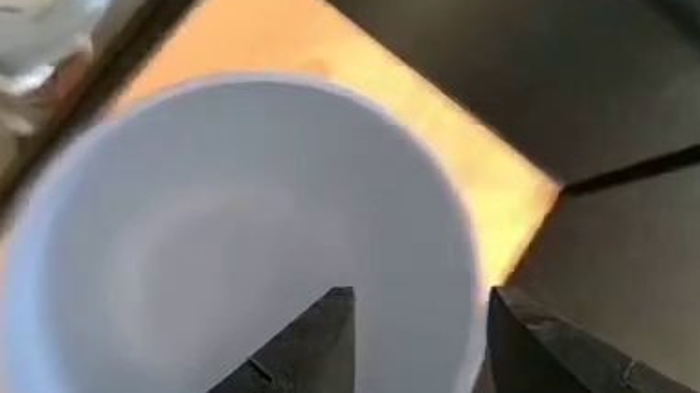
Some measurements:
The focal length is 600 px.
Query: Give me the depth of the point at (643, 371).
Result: Somewhere near 0.070m.
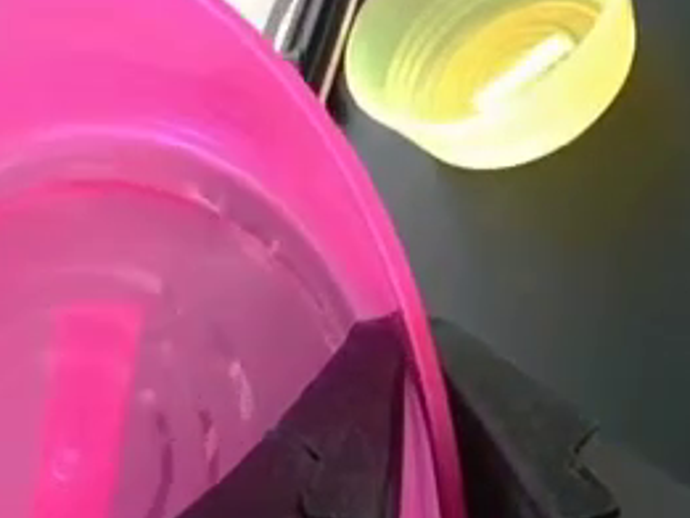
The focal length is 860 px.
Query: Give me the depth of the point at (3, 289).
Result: Somewhere near 0.161m.
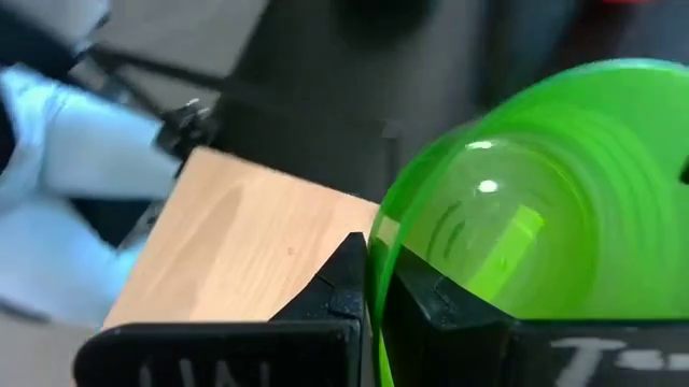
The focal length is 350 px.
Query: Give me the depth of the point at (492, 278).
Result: Somewhere near 0.139m.
